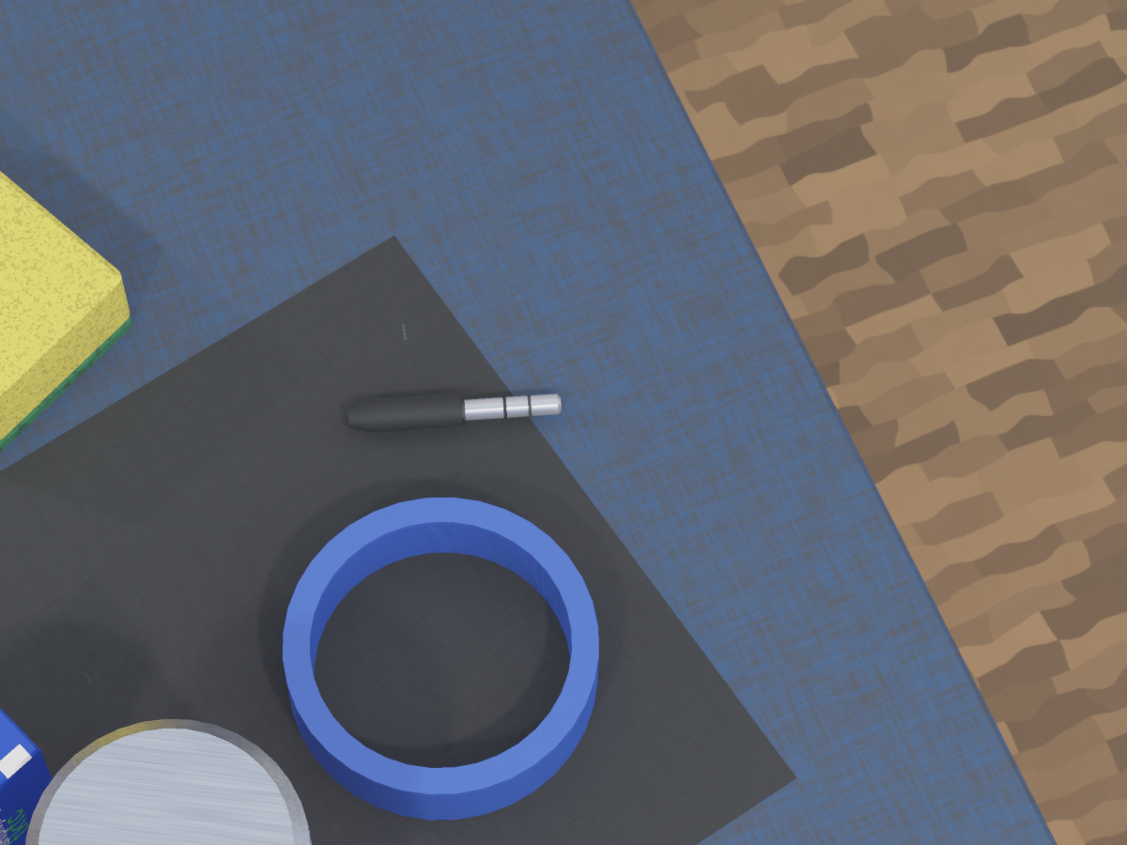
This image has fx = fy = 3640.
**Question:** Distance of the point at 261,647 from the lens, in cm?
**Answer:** 107.7

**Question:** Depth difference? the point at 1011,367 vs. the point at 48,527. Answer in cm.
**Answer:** 80.3

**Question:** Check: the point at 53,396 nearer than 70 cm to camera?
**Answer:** no

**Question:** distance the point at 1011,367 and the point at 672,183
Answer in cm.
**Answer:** 78.1

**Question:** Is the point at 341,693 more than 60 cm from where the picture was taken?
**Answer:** yes

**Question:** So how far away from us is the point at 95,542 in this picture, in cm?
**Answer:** 109.0

